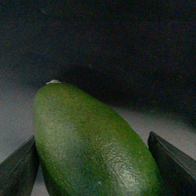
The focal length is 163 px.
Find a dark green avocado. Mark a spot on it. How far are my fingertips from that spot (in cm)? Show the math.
Where the fingertips would meet: pixel (90, 136), depth ≈ 10.0 cm
Dark green avocado: pixel (90, 143), depth ≈ 6.6 cm
Ahead = object depth − fingertip depth = 6.6 − 10.0 = -3.4 cm
Right of the fingertips ≈ -0.3 cm
Down from the fingertips ≈ -0.5 cm
Distance = √(ahead² + right² + down²) = √((-3.4)² + (-0.3)² + (-0.5)²) = 3.4 cm
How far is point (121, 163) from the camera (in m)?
0.064
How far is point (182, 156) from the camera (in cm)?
7.3
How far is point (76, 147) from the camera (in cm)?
6.7
